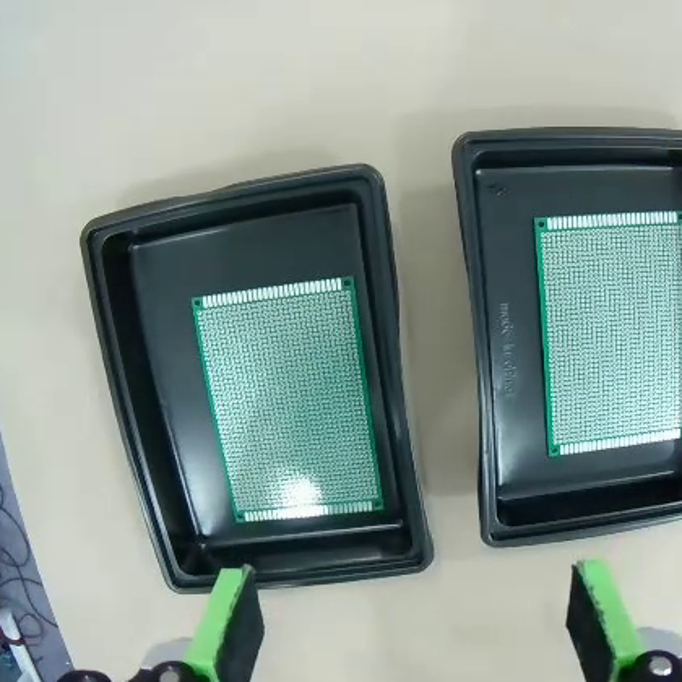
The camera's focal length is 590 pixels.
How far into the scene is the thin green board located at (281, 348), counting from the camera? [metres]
The thin green board located at (281, 348) lies at roughly 0.276 metres from the camera.

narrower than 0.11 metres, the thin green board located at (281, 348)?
yes

